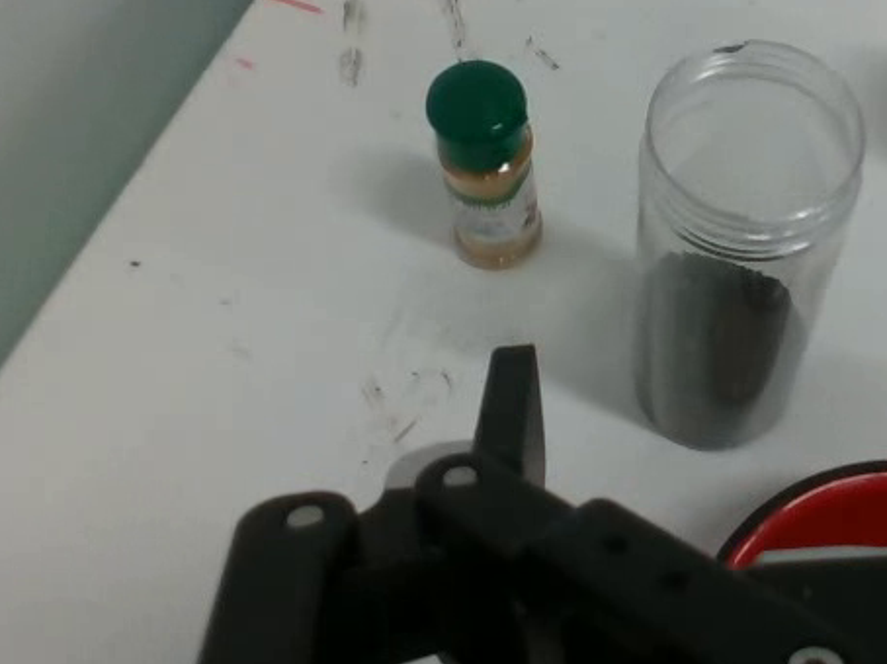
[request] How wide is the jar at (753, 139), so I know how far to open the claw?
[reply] 6.0 cm
